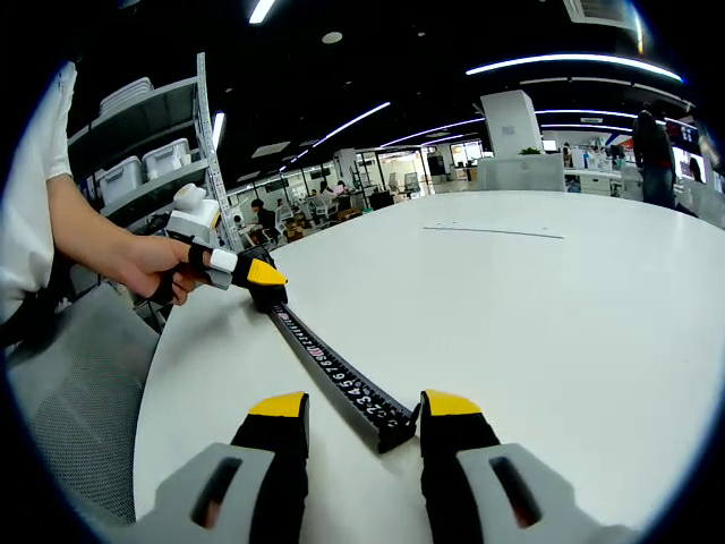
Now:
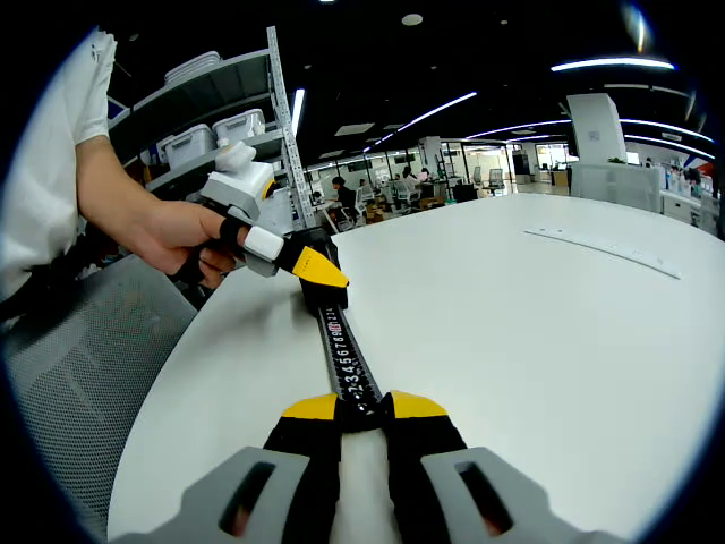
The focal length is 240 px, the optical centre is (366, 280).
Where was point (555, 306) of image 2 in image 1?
[438, 273]
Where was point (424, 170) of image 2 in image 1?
[340, 183]
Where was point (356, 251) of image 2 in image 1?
[289, 265]
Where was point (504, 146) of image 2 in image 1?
[419, 150]
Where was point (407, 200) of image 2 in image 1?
[325, 214]
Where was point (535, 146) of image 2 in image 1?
[449, 147]
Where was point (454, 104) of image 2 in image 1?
[368, 115]
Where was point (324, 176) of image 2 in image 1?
[243, 199]
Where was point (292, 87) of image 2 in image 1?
[213, 112]
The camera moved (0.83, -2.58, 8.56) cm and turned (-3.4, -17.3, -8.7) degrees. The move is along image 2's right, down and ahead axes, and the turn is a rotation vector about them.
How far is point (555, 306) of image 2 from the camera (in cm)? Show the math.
In image 1: (438, 273)
Lens distortion: too large to triangulate
Estimated depth ≈ 15.4 cm
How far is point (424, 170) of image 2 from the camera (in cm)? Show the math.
In image 1: (340, 183)
Lens distortion: too large to triangulate
Estimated depth ≈ 507.4 cm
